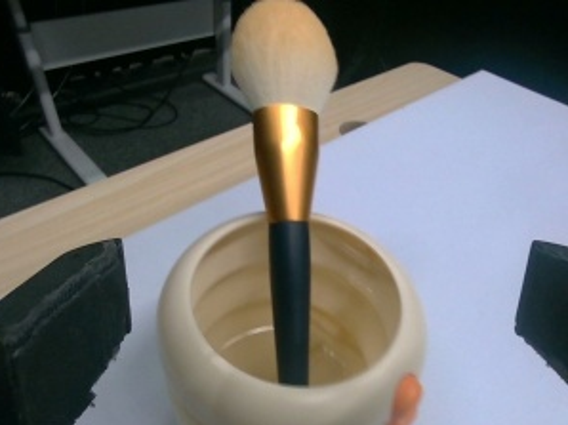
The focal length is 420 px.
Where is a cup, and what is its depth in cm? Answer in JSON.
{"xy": [248, 416], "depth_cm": 12.9}
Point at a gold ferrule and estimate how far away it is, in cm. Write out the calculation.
Position in the image: (284, 122)
Edge pixels: (285, 105), (285, 220)
Size in pixels = 220 - 105 = 115 px
True size ≈ 4.6 cm
Depth = focal length × true size / size in pixels = 420 × 4.6 / 115 = 16.8 cm
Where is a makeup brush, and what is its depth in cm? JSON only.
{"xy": [284, 58], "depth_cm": 17.0}
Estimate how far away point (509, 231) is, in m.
0.354
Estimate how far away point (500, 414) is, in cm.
23.5
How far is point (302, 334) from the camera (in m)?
0.160
